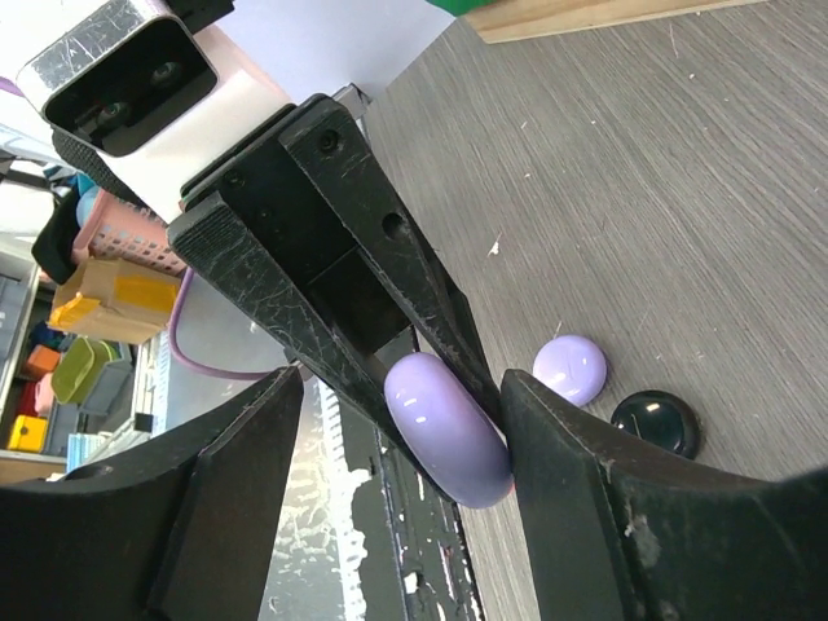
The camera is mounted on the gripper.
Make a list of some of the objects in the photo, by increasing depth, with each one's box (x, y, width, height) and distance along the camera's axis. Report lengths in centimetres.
1. purple round object: [384, 353, 128, 155], 13.5 cm
2. black round object: [97, 102, 34, 26], 13.7 cm
3. black round object: [150, 61, 32, 27], 13.8 cm
4. black round object: [611, 389, 90, 70], 28.4 cm
5. purple round object: [533, 335, 74, 71], 32.9 cm
6. light wooden board: [367, 0, 461, 621], 35.3 cm
7. cardboard box: [49, 259, 131, 85], 76.7 cm
8. green plastic bin: [52, 338, 64, 67], 288.5 cm

